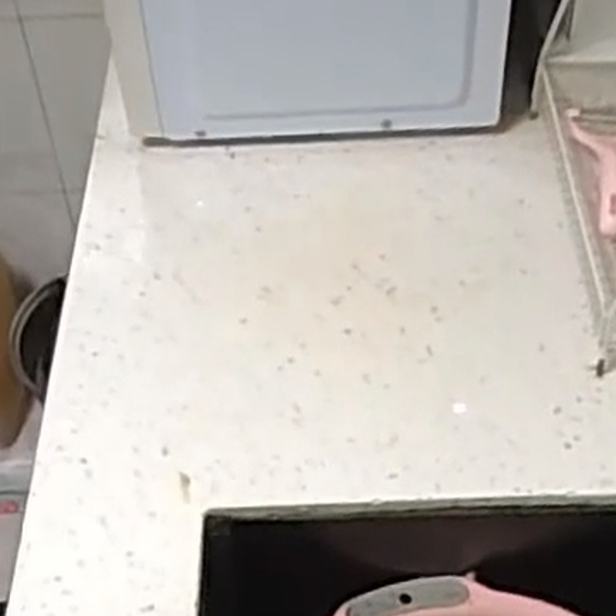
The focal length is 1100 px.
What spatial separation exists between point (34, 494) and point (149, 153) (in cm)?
36.0

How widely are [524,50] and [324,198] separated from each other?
21.6cm

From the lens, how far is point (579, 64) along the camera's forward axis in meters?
0.95

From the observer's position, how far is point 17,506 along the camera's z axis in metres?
1.65

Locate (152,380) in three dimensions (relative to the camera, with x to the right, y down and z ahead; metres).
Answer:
(-0.114, 0.052, 0.798)

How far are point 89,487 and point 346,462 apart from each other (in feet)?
0.57

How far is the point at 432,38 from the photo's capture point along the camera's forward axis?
897 millimetres

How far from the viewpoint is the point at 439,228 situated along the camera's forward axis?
90.2 centimetres

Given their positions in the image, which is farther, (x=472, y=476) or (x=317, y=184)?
(x=317, y=184)

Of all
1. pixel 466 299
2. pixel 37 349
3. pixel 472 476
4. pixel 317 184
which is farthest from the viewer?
pixel 37 349

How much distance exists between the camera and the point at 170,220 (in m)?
0.93

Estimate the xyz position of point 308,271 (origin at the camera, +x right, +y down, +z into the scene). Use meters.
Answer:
(0.000, -0.029, 0.861)

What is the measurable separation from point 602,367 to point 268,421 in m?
0.24

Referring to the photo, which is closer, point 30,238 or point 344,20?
point 344,20

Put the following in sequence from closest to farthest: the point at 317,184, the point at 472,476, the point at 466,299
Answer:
the point at 472,476 < the point at 466,299 < the point at 317,184

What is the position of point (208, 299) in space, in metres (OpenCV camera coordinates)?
(-0.078, -0.007, 0.855)

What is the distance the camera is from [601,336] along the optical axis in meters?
0.79

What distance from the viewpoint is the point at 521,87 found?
95.6cm

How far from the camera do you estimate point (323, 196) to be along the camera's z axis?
0.93 meters

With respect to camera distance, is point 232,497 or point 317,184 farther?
point 317,184

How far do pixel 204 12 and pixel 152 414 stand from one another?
33.1cm

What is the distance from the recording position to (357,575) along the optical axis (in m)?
0.77

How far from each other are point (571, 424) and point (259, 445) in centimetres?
21.5
